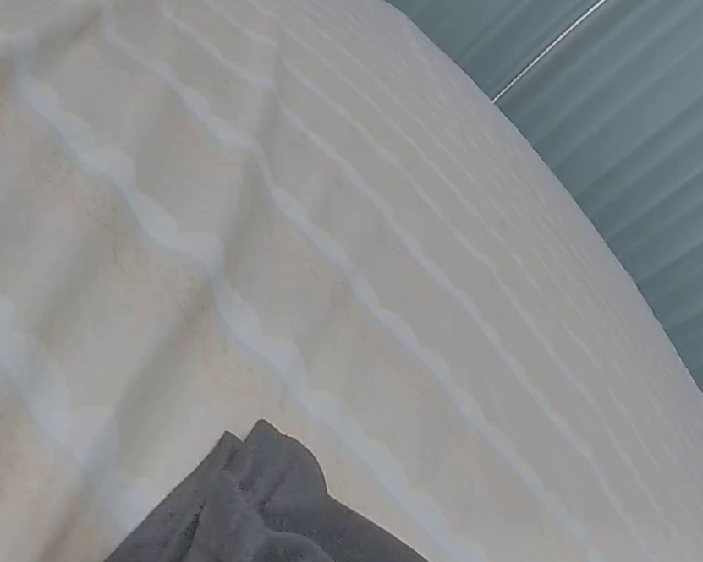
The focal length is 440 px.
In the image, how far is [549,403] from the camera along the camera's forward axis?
0.287 metres

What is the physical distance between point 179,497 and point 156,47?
25.0 cm

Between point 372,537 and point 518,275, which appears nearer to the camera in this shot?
point 372,537

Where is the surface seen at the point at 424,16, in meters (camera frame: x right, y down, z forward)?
(0.242, -0.903, 1.434)

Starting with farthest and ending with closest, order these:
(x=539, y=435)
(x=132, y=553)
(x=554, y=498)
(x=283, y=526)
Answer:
(x=539, y=435) → (x=554, y=498) → (x=283, y=526) → (x=132, y=553)

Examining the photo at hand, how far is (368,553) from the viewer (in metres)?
0.116

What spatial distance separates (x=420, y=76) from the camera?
2.213 ft

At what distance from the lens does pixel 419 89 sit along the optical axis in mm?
598

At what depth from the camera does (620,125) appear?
128.1 centimetres

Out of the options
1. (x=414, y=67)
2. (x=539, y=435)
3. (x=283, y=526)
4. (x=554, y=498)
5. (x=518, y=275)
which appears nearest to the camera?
(x=283, y=526)

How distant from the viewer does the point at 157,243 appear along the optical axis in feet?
0.504

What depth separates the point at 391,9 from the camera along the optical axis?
1.046m

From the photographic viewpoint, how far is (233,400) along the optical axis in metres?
0.136

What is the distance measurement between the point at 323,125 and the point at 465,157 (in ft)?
0.867

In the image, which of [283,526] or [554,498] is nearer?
[283,526]

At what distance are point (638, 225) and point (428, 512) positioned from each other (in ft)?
4.984

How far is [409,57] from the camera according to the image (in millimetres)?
729

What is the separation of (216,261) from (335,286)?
61mm

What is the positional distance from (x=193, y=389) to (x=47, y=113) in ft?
0.435

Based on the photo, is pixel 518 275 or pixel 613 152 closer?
pixel 518 275

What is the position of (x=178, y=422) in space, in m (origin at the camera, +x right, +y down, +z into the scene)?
(-0.051, 0.040, 0.119)

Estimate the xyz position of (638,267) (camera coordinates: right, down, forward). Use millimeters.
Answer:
(970, -92, 1373)

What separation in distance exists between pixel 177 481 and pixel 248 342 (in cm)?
6.0
